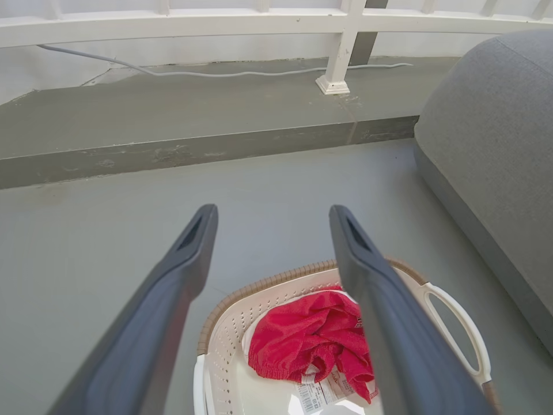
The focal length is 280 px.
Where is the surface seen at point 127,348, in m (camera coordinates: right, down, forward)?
(-0.033, 0.031, 0.060)

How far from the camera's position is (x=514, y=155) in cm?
40.6

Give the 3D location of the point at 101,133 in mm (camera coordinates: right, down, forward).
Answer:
(-369, -156, 566)

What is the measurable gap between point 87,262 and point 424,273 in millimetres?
605

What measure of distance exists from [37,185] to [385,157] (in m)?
0.80

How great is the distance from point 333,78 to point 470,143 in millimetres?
386

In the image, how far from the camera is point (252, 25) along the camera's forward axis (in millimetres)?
564

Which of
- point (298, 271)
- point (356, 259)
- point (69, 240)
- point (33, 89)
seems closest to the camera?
point (356, 259)

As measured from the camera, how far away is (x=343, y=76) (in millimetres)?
730

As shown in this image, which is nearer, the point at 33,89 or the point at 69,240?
the point at 69,240

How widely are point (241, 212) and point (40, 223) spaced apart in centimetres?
38.6

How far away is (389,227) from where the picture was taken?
23.01 inches

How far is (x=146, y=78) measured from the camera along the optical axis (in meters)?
0.70

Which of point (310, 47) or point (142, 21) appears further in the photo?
point (310, 47)

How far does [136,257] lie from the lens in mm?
488

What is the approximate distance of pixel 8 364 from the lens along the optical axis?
1.220 feet

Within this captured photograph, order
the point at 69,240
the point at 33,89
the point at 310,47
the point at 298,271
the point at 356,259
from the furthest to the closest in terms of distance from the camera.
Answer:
the point at 310,47
the point at 33,89
the point at 69,240
the point at 298,271
the point at 356,259

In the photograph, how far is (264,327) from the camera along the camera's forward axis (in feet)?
1.21

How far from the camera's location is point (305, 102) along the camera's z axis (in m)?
0.70

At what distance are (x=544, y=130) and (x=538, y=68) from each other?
0.309 ft

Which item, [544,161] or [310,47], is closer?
[544,161]

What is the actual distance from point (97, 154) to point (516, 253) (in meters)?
0.76

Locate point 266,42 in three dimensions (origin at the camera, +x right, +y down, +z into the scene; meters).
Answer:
(-0.028, -0.476, 0.790)
